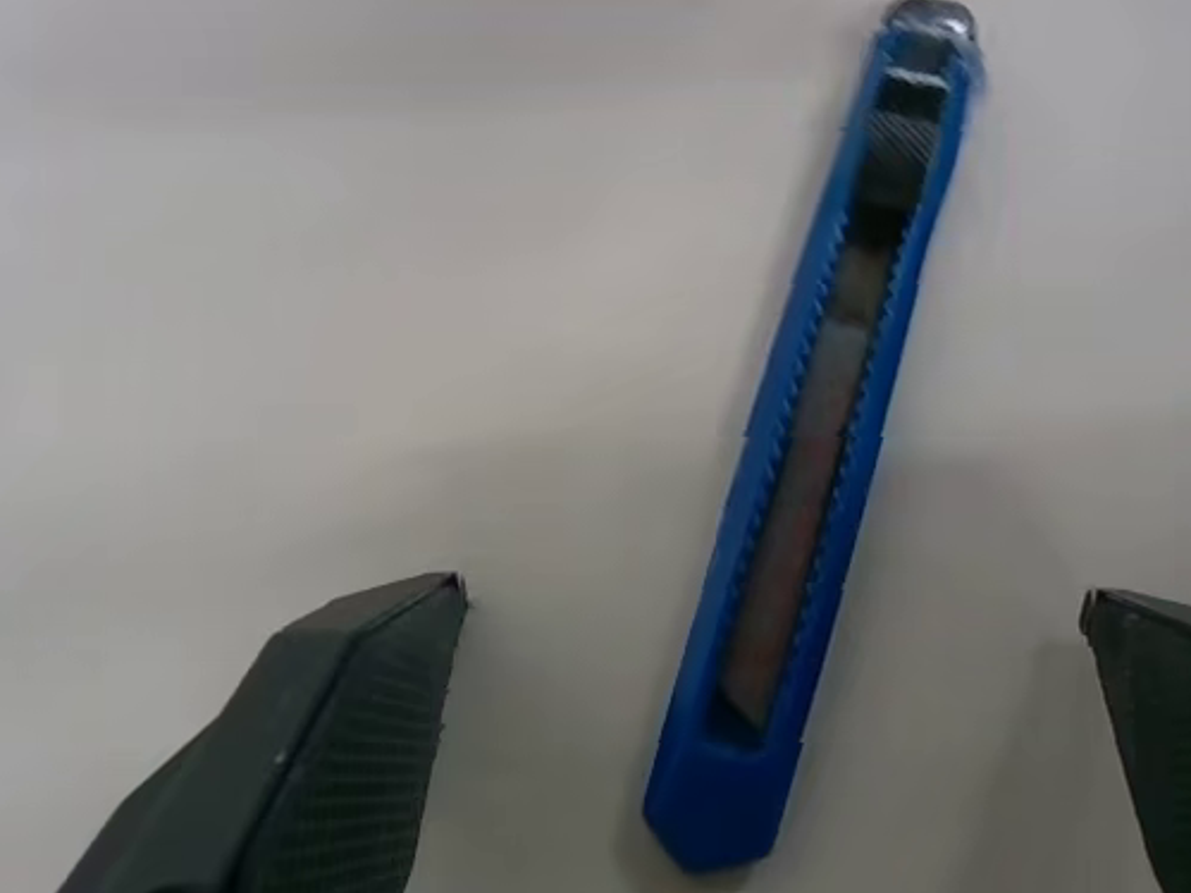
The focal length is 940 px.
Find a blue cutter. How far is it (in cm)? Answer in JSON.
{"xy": [729, 748], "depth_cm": 9.4}
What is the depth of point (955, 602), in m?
0.102
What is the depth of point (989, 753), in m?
0.099
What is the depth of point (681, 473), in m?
0.104
